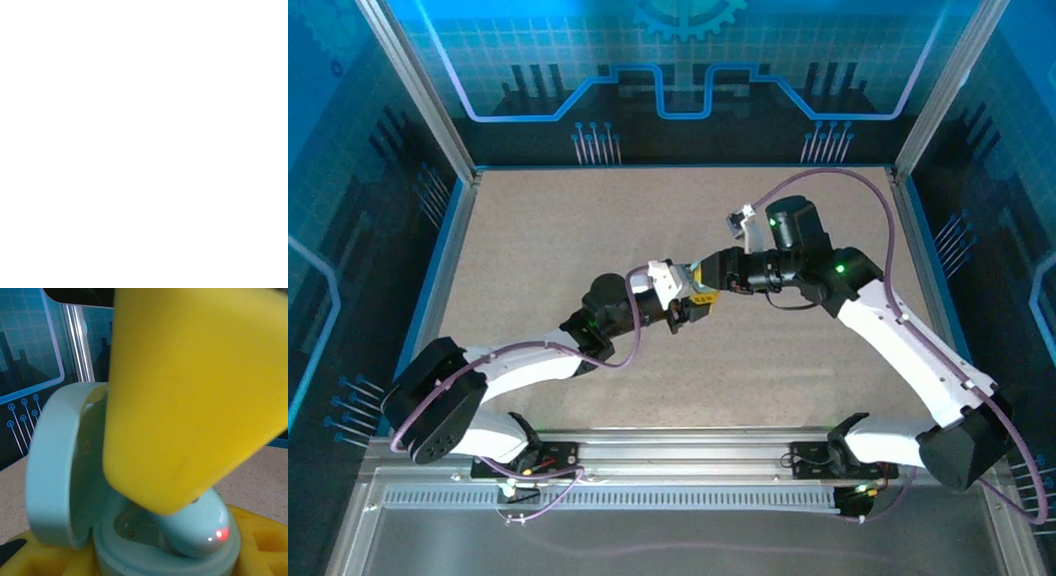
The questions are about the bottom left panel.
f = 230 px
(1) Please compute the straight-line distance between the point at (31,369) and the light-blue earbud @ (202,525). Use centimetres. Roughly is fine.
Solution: 70 cm
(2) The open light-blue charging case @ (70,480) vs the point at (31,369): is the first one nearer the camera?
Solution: yep
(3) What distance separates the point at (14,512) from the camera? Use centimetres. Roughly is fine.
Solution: 45 cm
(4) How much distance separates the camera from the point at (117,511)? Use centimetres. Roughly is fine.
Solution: 6 cm
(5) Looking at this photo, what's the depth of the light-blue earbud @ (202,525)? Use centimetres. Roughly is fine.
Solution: 4 cm
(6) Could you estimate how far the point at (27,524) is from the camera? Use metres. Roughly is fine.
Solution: 0.42 m
